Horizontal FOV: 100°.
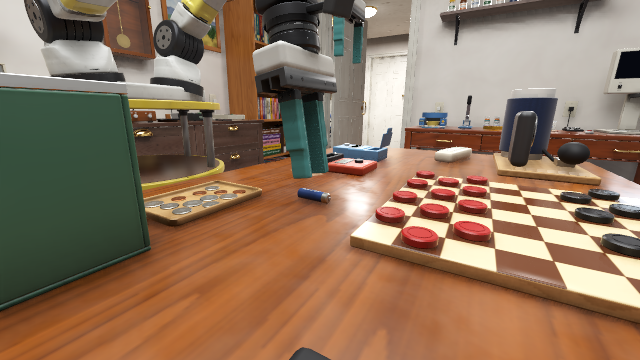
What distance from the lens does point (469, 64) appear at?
7.362ft

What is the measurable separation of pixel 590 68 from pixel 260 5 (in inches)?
101.44

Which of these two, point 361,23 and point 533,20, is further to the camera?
point 533,20

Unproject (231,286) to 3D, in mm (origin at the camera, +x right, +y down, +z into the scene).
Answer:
(-62, 74, 190)

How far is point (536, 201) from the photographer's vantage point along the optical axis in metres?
0.34

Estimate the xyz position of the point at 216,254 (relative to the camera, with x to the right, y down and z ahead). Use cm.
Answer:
(-8.8, 6.3, 23.2)

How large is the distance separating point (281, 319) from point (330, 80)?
11.91 inches

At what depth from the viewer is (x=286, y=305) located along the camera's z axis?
172mm

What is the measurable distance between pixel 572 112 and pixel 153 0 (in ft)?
10.06

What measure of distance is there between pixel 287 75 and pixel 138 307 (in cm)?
24.2

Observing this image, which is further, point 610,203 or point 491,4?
point 491,4

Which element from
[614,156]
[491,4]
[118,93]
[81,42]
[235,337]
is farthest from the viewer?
[491,4]

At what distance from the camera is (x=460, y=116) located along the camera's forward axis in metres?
2.35

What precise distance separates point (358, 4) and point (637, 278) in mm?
765

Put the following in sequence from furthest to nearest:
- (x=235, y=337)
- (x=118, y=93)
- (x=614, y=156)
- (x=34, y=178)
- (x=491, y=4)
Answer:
(x=491, y=4) → (x=614, y=156) → (x=118, y=93) → (x=34, y=178) → (x=235, y=337)

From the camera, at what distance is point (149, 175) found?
33.24 inches

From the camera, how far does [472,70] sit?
2242 mm

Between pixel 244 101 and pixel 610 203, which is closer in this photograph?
pixel 610 203

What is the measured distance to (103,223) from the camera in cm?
20.3

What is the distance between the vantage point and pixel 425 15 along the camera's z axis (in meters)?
2.33

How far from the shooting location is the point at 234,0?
2.23 m

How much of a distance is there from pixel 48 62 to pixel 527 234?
3.348ft

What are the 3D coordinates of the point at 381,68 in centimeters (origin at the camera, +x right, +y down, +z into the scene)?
(132.4, -240.1, 586.0)
